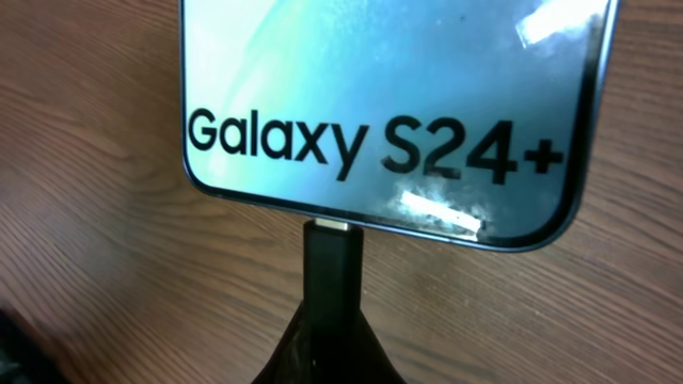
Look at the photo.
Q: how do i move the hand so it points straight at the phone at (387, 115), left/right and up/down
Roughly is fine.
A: Shift 0 inches right and 2 inches up.
